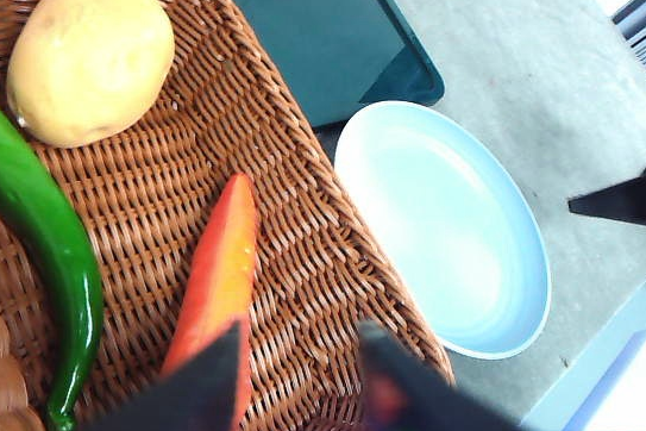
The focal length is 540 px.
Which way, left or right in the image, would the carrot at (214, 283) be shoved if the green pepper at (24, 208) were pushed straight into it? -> Right.
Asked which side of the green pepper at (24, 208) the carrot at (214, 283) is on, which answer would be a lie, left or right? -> Left.
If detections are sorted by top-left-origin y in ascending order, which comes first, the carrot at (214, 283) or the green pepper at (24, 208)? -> The green pepper.
